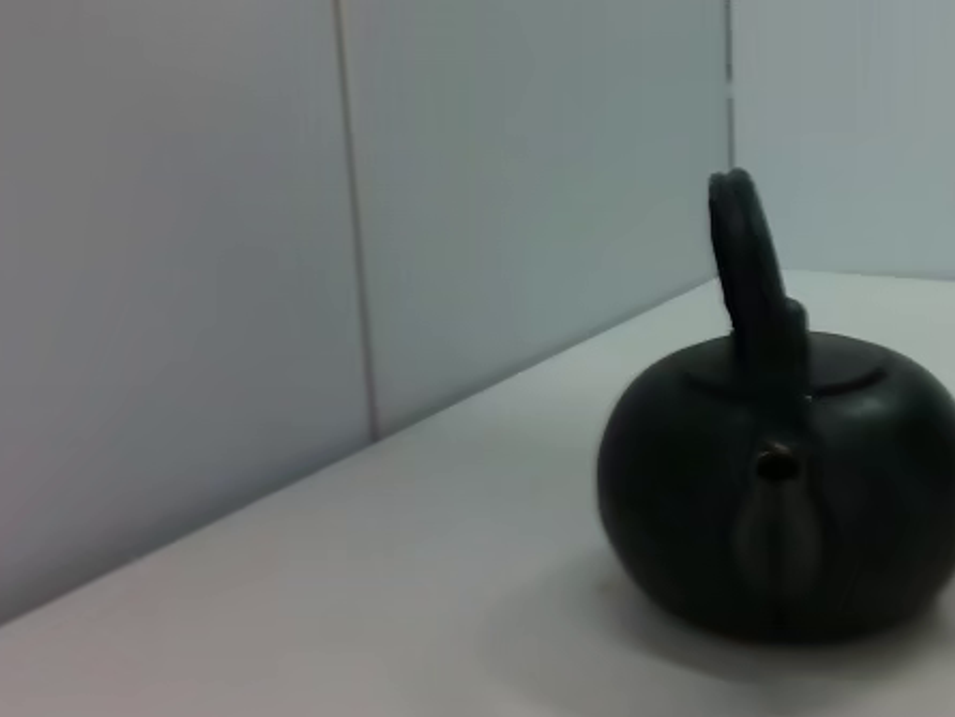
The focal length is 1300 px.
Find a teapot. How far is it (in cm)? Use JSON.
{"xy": [789, 489], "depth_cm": 41.0}
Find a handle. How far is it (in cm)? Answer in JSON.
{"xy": [748, 260], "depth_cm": 42.0}
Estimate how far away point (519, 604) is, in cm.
47.8
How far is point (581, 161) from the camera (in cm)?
79.3
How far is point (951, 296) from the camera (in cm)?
84.5
